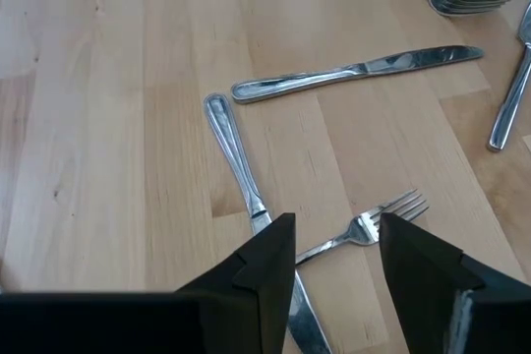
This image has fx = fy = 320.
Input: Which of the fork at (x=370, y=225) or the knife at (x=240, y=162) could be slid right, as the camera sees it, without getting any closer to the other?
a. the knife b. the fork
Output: b
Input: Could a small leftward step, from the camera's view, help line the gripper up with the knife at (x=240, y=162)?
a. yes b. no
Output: a
